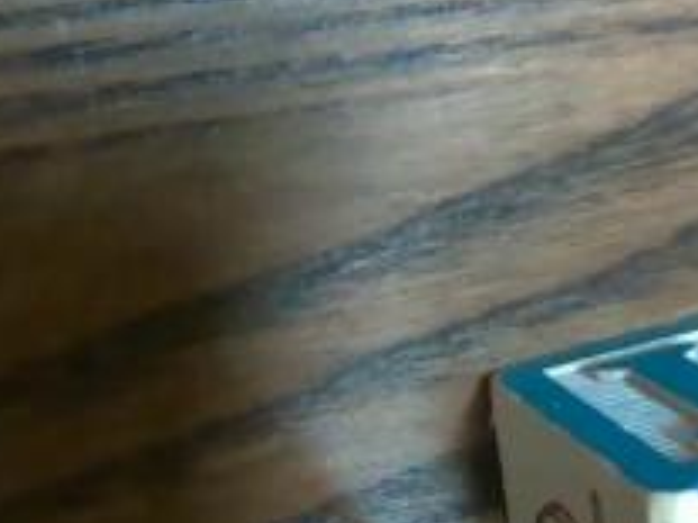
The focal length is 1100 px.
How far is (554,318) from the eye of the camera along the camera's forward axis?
0.314ft

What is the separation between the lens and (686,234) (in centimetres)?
9.7

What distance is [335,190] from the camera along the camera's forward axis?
89mm

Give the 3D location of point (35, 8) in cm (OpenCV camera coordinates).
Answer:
(-2.3, -1.8, 8.1)

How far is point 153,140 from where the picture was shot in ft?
0.277

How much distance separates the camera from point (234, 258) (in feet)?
0.287

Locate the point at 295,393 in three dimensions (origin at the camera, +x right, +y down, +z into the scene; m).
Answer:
(-0.004, 0.011, 0.091)

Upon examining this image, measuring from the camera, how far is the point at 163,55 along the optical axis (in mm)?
84

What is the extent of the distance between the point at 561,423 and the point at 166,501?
0.033m

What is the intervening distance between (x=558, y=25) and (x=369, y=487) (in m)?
0.042

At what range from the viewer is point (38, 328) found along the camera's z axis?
8.5cm

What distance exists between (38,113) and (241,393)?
27 millimetres

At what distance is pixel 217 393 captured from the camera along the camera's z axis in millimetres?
89

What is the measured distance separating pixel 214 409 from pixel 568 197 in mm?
35

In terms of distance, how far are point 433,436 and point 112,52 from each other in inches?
1.62

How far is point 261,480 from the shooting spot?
0.091m

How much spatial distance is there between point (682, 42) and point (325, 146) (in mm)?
32

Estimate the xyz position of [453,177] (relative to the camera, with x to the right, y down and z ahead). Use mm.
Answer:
(9, -7, 91)
